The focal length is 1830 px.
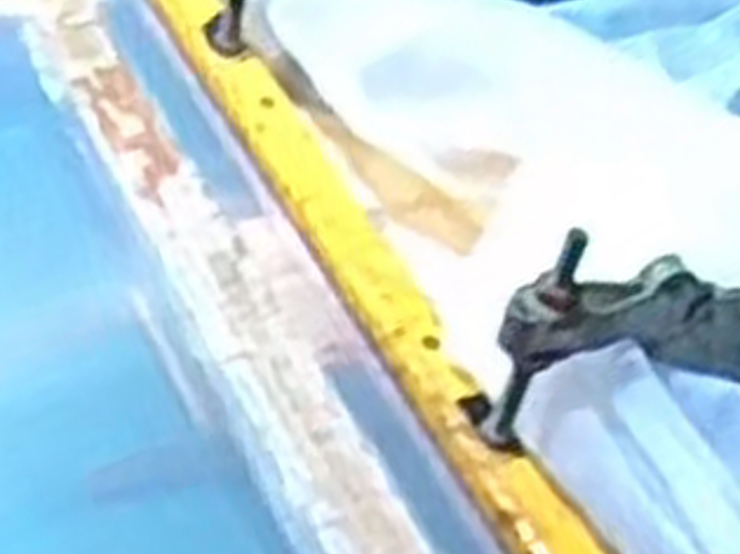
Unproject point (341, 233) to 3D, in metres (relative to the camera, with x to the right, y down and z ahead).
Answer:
(-0.013, -0.020, 0.830)

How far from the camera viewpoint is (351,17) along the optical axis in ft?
2.903

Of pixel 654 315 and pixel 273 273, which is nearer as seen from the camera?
pixel 654 315

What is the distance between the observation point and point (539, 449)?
2.407 ft

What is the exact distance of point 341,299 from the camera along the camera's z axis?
0.817 m

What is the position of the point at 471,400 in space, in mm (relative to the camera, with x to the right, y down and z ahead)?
(40, 50, 758)

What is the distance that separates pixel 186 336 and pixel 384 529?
5.40 inches

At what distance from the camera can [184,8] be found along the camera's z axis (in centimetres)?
94.4

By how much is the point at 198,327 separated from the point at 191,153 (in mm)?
113

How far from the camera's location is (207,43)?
0.924 metres

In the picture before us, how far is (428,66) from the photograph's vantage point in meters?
0.869

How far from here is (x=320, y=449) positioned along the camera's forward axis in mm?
750

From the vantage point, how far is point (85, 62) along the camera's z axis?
92.1 centimetres

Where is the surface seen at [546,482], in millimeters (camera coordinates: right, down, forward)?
(68, 80, 729)

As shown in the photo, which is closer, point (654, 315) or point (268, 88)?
point (654, 315)

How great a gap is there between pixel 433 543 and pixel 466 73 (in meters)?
0.230

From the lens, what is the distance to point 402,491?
29.95 inches

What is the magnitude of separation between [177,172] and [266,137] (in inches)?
1.87

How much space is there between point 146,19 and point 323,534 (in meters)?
0.344

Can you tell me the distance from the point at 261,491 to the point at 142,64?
27.9cm
